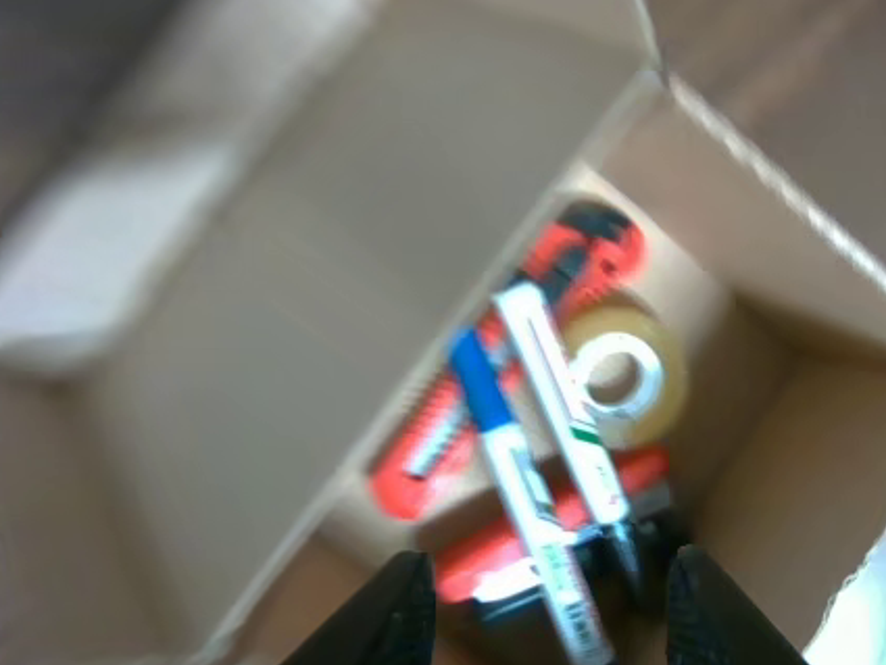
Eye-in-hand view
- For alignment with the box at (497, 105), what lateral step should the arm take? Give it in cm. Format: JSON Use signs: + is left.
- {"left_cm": 1.2}
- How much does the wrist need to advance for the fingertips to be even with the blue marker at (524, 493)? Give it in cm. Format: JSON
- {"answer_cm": 12.5}
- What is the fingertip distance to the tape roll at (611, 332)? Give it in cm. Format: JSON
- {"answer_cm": 17.4}
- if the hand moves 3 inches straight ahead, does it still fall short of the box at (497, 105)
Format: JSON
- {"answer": true}
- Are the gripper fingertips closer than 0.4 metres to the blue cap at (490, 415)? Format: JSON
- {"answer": true}
